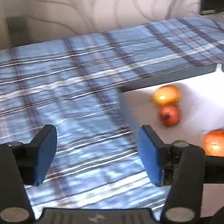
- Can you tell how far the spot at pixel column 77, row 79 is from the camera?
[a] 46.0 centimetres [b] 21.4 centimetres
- a
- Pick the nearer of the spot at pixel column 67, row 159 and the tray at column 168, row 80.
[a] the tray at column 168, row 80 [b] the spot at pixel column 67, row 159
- b
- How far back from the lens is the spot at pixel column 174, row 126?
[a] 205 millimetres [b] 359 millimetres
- b
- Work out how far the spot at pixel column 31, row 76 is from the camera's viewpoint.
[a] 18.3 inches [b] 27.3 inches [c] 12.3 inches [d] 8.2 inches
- a
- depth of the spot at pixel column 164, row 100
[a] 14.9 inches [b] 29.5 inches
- a
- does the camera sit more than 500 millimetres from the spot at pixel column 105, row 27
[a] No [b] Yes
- b
